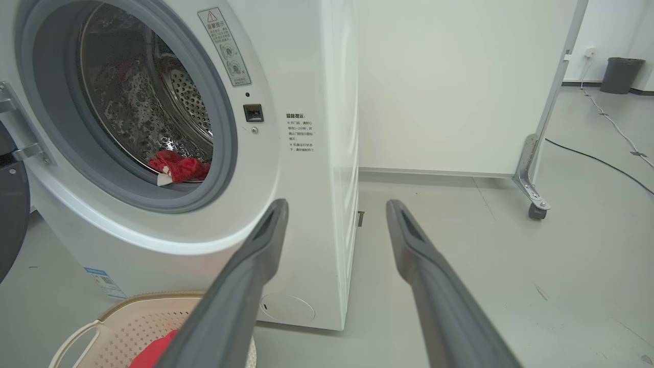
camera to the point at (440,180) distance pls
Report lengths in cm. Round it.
Roughly 100 centimeters
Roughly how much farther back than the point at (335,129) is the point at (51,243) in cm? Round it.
Roughly 51 centimeters
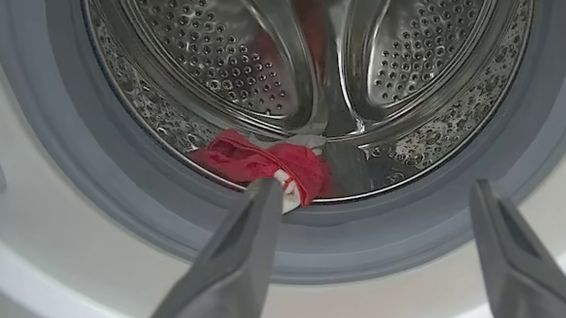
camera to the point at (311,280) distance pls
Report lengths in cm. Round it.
Roughly 32 centimeters
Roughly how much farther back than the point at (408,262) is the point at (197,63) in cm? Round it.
Roughly 31 centimeters
